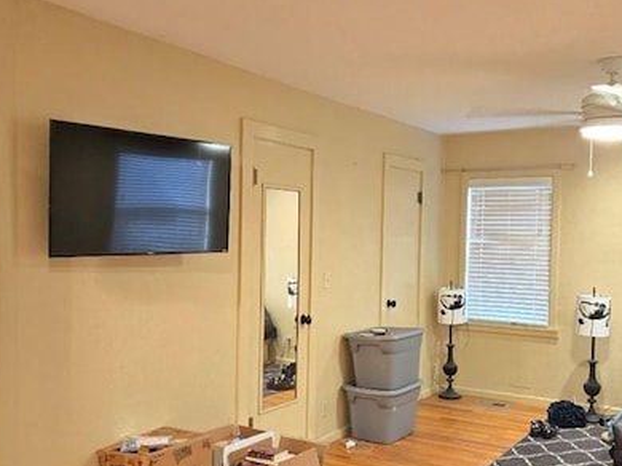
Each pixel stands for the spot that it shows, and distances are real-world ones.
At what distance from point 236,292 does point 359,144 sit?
1821 millimetres

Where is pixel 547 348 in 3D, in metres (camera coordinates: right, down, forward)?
(2.16, 1.05, 6.05)

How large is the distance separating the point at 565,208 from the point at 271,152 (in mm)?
2988

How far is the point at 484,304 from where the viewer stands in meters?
6.45

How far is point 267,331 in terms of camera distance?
173 inches

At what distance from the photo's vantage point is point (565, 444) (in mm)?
4878

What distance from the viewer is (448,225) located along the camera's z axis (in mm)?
6617

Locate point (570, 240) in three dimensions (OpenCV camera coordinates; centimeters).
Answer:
(232, 6, 596)

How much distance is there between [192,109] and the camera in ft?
12.5

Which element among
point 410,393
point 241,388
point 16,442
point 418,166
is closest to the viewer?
point 16,442

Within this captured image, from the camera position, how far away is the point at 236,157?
4.11 metres

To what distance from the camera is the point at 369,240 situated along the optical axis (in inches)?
216

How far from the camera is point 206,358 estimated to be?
12.8 feet

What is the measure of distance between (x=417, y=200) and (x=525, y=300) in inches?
54.4

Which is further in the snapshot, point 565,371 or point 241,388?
point 565,371

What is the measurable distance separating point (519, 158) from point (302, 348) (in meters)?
2.90

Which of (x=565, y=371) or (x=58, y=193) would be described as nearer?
(x=58, y=193)

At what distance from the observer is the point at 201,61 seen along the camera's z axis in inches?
153

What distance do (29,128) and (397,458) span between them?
3109 millimetres

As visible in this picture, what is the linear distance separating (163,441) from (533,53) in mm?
2740

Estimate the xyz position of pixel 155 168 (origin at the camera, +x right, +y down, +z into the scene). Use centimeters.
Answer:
(-75, -31, 340)

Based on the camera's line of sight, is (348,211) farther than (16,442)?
Yes

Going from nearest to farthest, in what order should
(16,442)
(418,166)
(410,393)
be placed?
(16,442) < (410,393) < (418,166)
